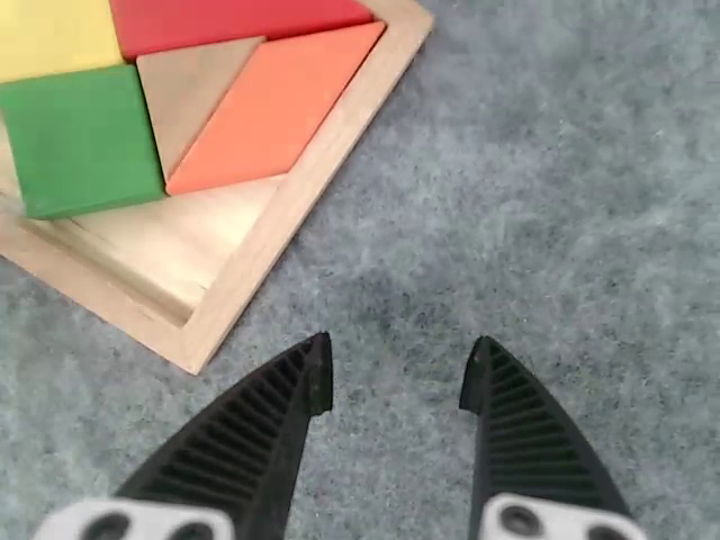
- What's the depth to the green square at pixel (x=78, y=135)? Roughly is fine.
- 137 mm
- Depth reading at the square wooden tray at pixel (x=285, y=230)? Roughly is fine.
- 143 mm
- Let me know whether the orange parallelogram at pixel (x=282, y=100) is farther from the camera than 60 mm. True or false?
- True
